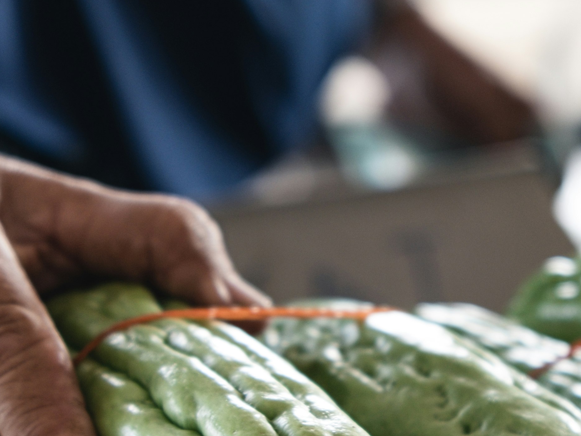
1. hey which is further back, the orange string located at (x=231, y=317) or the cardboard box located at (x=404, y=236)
The farther one is the cardboard box.
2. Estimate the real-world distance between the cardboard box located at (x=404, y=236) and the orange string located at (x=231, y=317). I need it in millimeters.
Roughly 301 mm.
